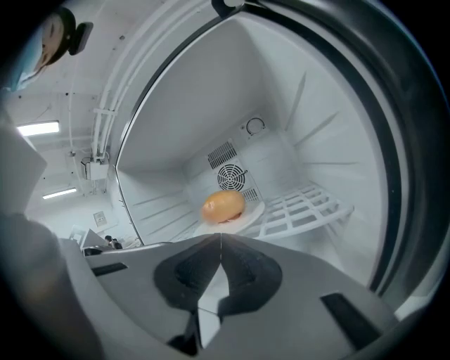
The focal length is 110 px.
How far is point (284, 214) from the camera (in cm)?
14.3
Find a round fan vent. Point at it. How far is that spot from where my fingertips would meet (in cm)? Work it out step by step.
Where the fingertips would meet: at (215, 230), depth ≈ 10.7 cm
Round fan vent: at (230, 176), depth ≈ 30.2 cm
Forward = object depth - fingertip depth = 30.2 - 10.7 = 19.5 cm
Right of the fingertips ≈ 2.9 cm
Down from the fingertips ≈ -6.4 cm
Distance = √(forward² + right² + down²) = √(19.5² + 2.9² + (-6.4)²) = 20.7 cm
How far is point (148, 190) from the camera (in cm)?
26.5
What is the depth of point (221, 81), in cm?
13.4
